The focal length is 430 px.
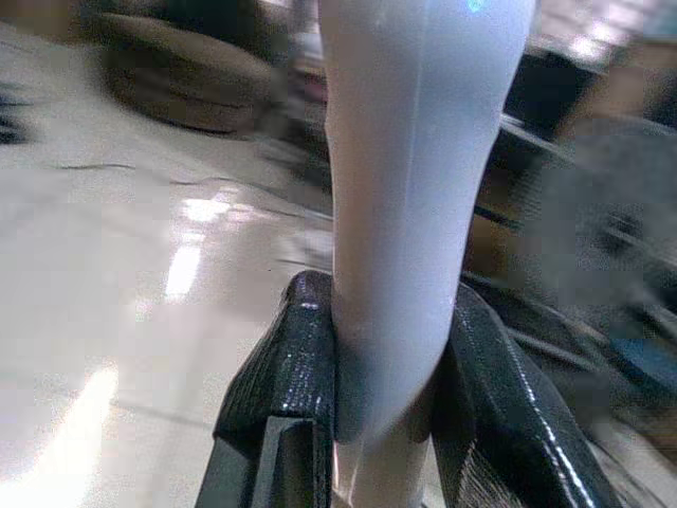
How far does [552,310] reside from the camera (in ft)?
2.99

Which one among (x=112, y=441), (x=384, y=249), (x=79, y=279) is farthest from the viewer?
(x=79, y=279)

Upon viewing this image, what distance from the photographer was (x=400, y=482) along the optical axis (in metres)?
0.08

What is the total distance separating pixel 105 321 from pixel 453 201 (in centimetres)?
97.4

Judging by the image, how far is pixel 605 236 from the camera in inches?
32.92

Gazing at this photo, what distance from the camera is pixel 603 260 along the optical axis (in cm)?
85.5

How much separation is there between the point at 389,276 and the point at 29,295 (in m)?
1.02

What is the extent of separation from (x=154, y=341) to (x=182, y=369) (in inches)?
3.44

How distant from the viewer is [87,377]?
787mm

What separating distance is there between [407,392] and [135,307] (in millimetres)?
989

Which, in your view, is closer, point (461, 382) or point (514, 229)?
point (461, 382)

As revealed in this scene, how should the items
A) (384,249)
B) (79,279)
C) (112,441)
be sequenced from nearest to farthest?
(384,249)
(112,441)
(79,279)

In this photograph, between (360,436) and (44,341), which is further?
(44,341)

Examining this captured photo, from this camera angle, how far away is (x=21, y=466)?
2.098 ft

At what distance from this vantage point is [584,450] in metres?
0.07

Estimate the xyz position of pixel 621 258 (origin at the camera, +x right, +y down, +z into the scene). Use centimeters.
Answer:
(56.2, 0.4, 85.3)

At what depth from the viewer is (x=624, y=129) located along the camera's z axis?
790mm

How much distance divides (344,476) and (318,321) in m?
0.03

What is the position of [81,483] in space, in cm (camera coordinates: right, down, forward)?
(-39.2, 34.4, 65.4)

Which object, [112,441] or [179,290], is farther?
[179,290]

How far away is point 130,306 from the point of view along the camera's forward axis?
0.94 metres

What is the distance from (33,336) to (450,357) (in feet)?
3.13

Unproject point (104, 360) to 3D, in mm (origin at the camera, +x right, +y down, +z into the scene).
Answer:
(-452, 199, 822)
